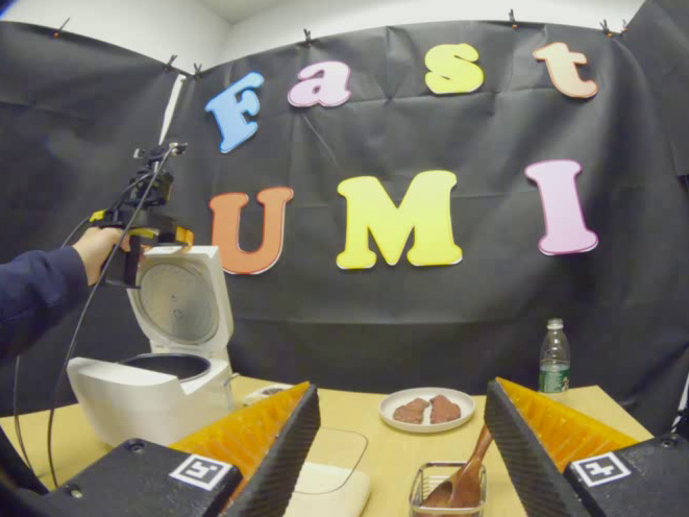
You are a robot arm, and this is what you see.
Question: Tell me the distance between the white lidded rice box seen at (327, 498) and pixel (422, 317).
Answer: Roughly 64.5 cm in a straight line.

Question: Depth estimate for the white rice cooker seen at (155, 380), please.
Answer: About 39.9 cm.

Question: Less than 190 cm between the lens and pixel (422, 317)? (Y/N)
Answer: Y.

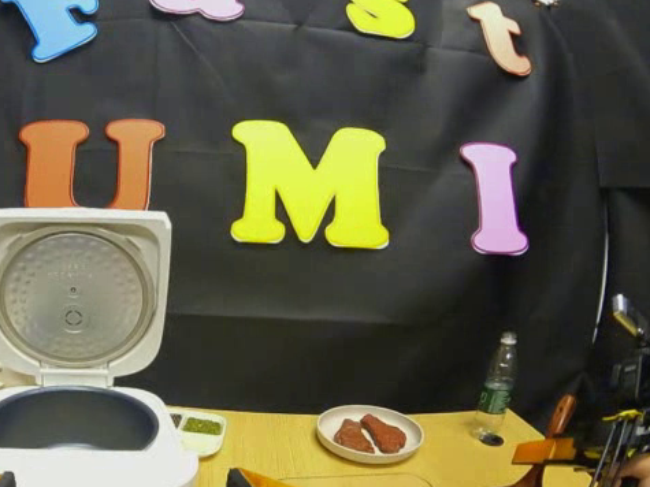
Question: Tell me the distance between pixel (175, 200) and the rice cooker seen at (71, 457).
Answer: Roughly 66.9 cm in a straight line.

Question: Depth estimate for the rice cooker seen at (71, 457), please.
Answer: About 25.6 cm.

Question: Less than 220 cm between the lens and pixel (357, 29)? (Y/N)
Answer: Y.

